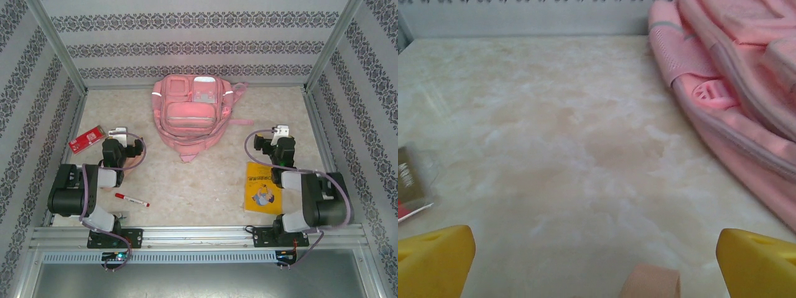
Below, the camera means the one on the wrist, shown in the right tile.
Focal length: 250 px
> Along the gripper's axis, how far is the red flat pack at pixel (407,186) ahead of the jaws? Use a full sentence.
Depth-wise, along the approach, the red flat pack at pixel (407,186) lies in front of the fingers by 3.3 inches.
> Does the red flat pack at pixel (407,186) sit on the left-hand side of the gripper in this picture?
Yes.
